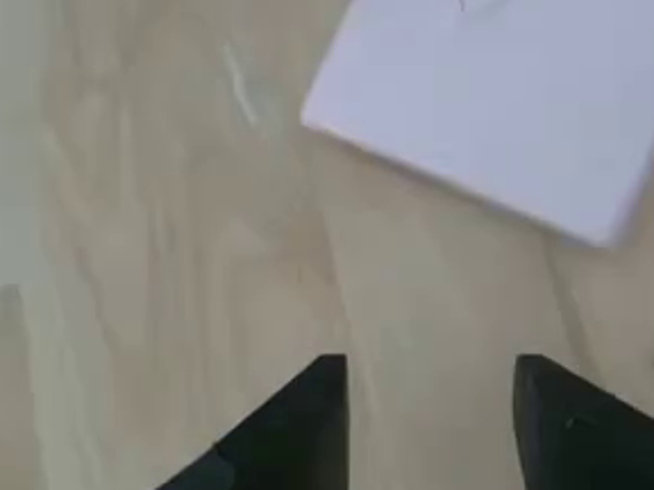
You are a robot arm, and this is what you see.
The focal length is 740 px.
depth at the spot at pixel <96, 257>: 19.8 centimeters.
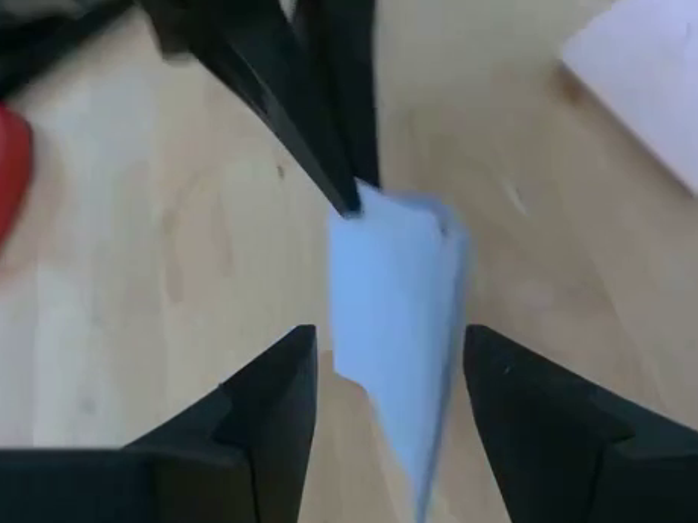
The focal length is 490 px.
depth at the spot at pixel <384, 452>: 17.5 centimeters.
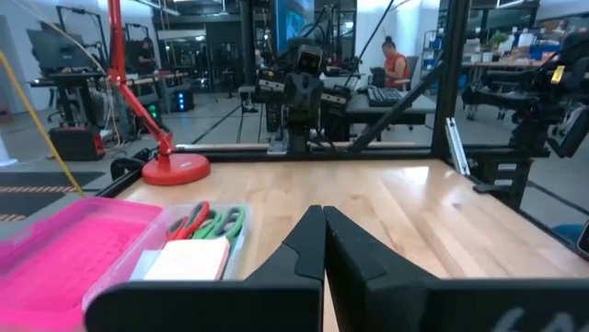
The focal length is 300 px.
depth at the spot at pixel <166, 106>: 533.2 centimeters.
